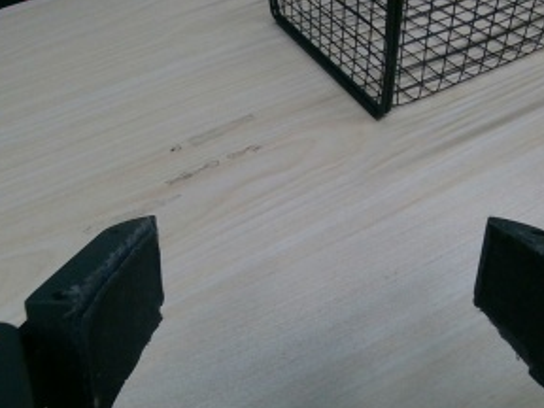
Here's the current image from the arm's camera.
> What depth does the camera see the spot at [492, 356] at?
About 14.0 centimeters
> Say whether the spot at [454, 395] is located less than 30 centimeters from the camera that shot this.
Yes
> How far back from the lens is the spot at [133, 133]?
About 25.4 centimeters
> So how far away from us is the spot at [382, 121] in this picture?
About 22.3 centimeters
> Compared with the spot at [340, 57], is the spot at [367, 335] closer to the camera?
Yes
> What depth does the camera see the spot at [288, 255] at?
About 18.0 centimeters
